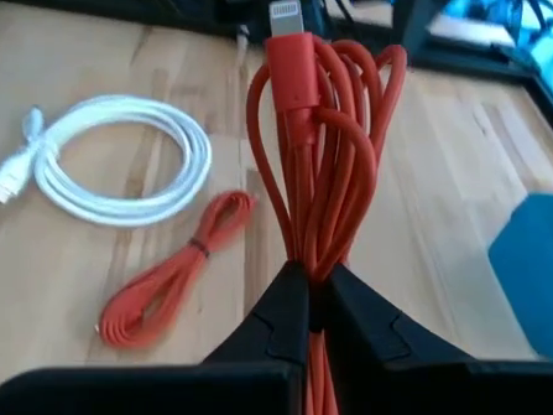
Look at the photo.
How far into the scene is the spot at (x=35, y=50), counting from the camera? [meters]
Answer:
0.422m
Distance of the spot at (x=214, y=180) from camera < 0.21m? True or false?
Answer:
False
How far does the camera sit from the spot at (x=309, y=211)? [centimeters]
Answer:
9.3cm
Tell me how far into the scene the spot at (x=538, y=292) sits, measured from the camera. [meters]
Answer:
0.307m
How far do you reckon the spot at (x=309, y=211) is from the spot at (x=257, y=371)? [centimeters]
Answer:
6.0cm
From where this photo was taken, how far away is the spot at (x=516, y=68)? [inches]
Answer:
22.6in
